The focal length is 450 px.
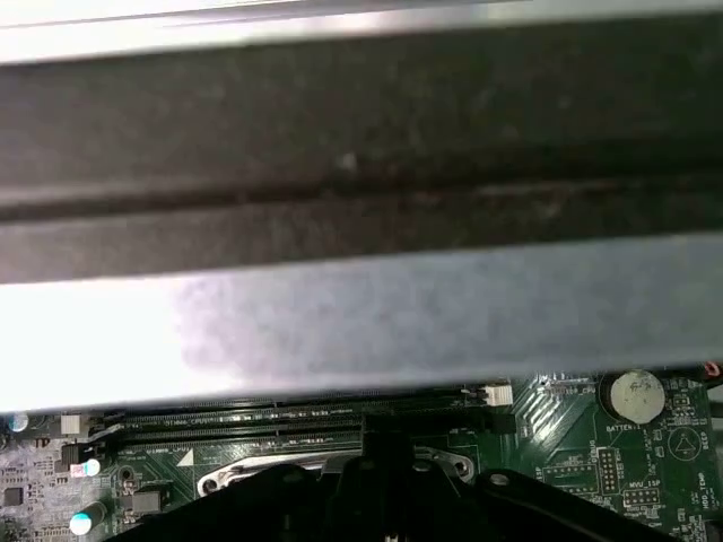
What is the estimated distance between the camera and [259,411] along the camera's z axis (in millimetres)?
167

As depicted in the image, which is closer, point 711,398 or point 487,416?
point 487,416

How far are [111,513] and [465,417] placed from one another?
13.7cm

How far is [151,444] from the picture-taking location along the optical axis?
0.550ft

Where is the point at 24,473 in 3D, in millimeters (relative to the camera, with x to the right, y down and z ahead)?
(-127, 74, 168)

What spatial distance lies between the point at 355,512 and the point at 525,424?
0.105 m

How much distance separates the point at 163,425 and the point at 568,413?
15.3 centimetres

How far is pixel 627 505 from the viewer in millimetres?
164

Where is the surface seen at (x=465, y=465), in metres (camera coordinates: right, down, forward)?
(0.040, 0.069, 0.165)

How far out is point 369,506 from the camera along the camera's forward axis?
3.40 inches

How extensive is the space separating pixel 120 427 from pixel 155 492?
2.8 cm

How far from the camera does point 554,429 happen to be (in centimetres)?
16.7

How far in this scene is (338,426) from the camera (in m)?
0.166

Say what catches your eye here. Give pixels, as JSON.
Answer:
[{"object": "grey case wall", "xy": [362, 328]}]

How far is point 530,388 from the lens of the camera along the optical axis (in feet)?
0.551

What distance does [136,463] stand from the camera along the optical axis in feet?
0.549
